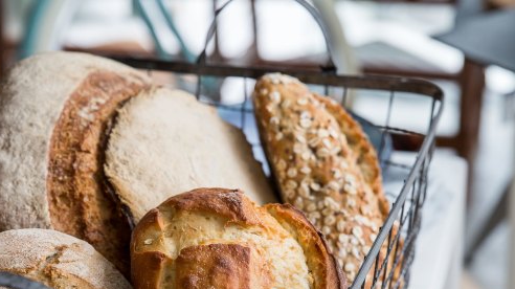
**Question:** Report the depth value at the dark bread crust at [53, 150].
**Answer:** approx. 109.1 cm

